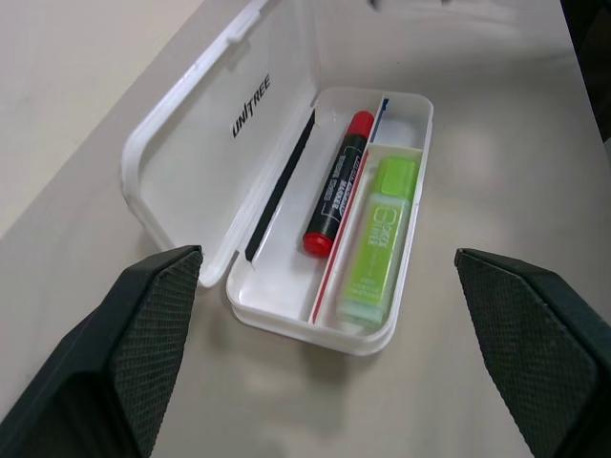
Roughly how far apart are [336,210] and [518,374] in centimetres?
14.0

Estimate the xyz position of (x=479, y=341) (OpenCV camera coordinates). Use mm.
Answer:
(43, 27, 91)

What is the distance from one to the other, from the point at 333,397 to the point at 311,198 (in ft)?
0.38

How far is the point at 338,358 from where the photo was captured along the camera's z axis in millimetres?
175

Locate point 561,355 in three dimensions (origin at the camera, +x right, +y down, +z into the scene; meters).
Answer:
(0.044, 0.021, 0.062)

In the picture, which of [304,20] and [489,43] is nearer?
[304,20]

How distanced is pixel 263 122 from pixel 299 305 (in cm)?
10.9

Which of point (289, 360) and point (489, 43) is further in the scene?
point (489, 43)

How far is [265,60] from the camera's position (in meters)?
0.21

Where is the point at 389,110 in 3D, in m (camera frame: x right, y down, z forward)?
(0.063, -0.088, 0.273)

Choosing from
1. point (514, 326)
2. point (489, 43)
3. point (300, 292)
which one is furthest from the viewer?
point (489, 43)

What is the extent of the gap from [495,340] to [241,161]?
0.512 feet

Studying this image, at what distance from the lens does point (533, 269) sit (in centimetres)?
7.7

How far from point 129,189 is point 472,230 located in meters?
0.17

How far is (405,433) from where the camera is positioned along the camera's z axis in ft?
0.50

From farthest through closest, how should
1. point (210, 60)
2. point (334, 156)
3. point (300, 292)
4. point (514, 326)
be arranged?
point (334, 156) > point (300, 292) > point (210, 60) > point (514, 326)

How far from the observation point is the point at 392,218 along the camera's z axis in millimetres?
200

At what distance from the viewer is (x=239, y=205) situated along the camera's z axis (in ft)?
0.69

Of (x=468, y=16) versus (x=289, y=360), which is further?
(x=468, y=16)

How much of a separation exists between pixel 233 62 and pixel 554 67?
0.27m

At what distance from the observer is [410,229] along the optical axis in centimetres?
20.1

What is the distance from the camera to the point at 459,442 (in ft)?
0.47

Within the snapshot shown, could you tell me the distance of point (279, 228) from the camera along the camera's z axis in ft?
0.73
